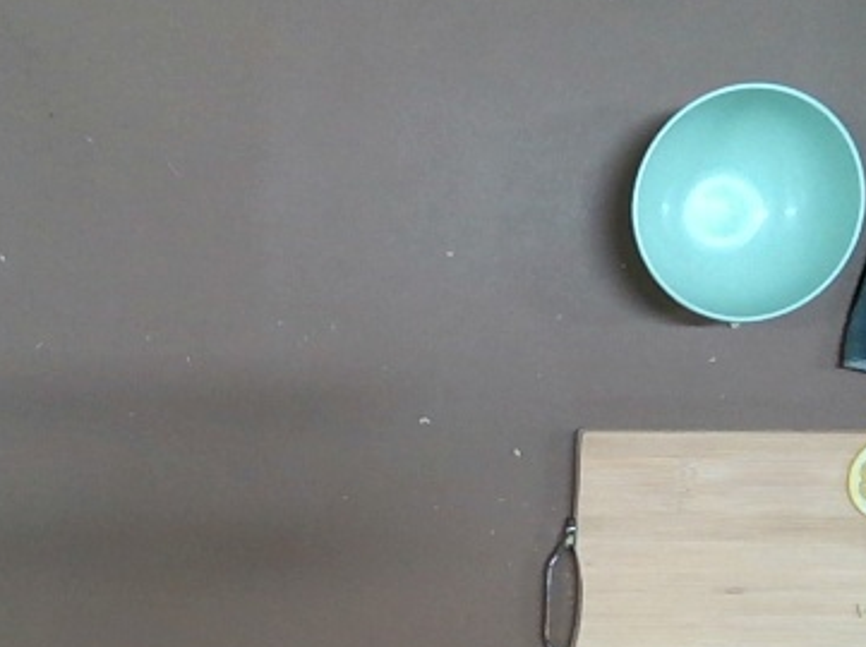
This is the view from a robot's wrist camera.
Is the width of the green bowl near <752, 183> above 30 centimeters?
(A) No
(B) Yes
(A) No
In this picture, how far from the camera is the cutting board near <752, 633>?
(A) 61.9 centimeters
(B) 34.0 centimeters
(A) 61.9 centimeters
